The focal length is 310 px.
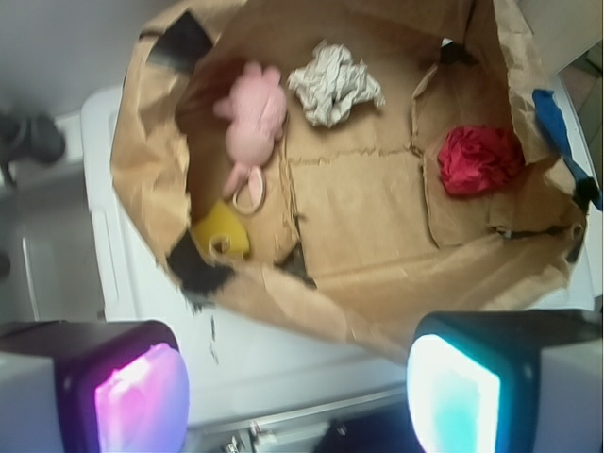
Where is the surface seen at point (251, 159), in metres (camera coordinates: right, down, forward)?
(-0.027, -0.053, 0.234)

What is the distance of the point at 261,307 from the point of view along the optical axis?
140mm

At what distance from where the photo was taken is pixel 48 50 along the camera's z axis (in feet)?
0.699

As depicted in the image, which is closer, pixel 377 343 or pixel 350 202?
pixel 377 343

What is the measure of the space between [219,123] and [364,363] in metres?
0.227

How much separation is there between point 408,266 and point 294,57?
7.56 inches

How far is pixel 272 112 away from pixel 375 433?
0.257 meters

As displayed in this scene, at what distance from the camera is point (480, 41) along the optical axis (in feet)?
0.639

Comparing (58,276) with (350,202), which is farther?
(58,276)

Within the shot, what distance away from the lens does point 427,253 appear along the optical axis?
244 millimetres

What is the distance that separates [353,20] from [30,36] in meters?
0.239

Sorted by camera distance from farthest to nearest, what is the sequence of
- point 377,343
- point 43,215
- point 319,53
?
point 43,215 > point 319,53 > point 377,343

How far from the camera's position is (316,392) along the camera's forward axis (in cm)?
24.2

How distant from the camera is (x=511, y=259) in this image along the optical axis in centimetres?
19.1

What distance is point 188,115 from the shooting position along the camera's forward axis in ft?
0.840

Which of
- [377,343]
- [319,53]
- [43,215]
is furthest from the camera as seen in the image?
[43,215]

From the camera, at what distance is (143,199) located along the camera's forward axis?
0.145m

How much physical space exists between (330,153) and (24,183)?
11.29 inches

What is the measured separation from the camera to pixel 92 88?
26.0cm

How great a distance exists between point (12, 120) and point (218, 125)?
17.0 centimetres

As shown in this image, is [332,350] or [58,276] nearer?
[332,350]

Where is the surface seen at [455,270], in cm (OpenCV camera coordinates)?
(12.8, 3.0, 23.4)

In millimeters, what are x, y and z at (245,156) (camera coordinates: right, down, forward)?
(-31, -55, 230)
